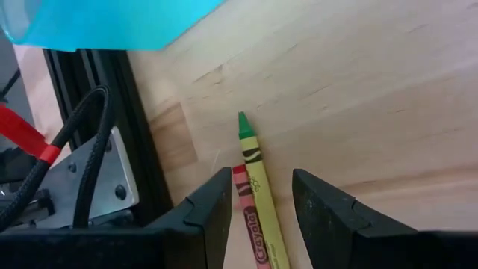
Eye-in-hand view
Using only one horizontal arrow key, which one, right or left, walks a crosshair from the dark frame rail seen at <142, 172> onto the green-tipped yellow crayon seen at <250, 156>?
Right

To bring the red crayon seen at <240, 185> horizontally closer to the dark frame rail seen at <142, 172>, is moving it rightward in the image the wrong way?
Yes

